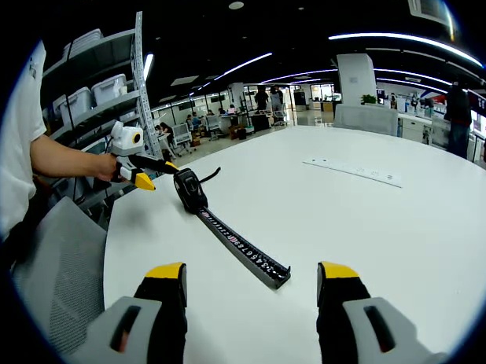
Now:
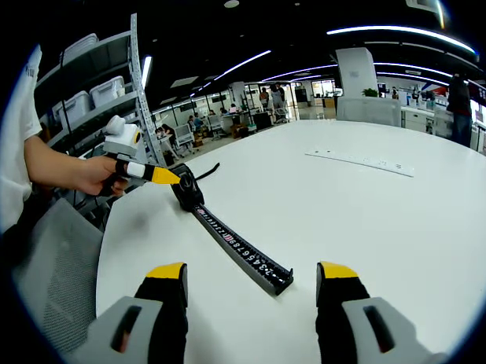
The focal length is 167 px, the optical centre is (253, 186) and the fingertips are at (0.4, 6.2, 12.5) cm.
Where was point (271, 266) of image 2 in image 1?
[272, 264]
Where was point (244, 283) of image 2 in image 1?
[246, 280]
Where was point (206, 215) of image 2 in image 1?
[211, 217]
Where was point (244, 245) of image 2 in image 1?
[248, 246]
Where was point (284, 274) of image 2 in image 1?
[283, 271]
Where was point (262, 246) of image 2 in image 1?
[263, 247]
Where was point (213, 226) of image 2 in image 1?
[218, 228]
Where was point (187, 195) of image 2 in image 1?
[192, 199]
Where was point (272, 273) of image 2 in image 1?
[272, 270]
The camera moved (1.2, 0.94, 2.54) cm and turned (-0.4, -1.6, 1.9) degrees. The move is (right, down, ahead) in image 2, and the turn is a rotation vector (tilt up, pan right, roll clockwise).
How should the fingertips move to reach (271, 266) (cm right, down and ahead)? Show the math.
In image 1: (272, 264)
Lens distortion: small
Corrected for the turn = (272, 264) rotated by (0.4, 1.6, -1.9) degrees = (279, 262)
Disparity in x = 279 - 271 = 8 px, too small to triangulate
Estimated depth: about 15.4 cm
Right of the camera: about 1.9 cm
Down from the camera: about 8.1 cm
From the fingertips = (right, down, depth) - fingertips = (1.9, 8.1, 15.4) - (0.4, 6.2, 12.5) = (1.5, 1.9, 2.9) cm
Between the fingers? no
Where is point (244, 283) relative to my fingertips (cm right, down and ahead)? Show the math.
In image 1: (246, 280)
Lens distortion: too large to triangulate
Estimated depth: about 15.5 cm
Right of the camera: about -1.0 cm
Down from the camera: about 10.3 cm
From the fingertips = (right, down, depth) - fingertips = (-1.0, 10.3, 15.5) - (0.4, 6.2, 12.5) = (-1.4, 4.1, 3.0) cm
Between the fingers? no
